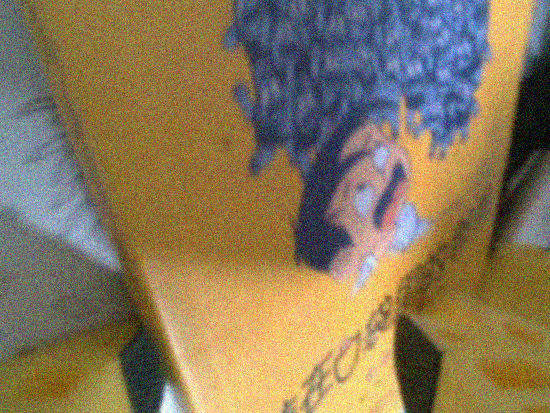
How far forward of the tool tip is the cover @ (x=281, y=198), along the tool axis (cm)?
0.6
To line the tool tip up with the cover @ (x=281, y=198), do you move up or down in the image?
up
